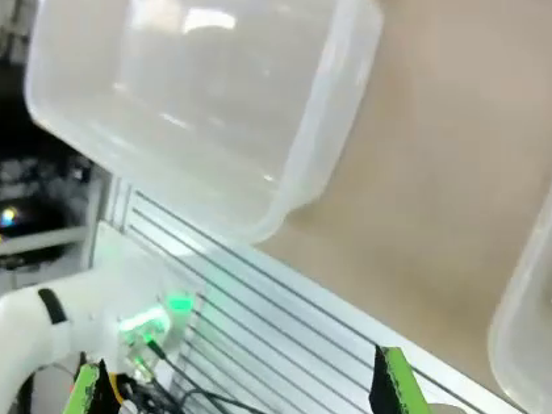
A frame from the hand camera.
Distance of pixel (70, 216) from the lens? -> ~211.5 cm.
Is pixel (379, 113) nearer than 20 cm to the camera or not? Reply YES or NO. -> NO.
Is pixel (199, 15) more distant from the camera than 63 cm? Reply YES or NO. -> NO.
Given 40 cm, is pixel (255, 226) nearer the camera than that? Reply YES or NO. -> YES.
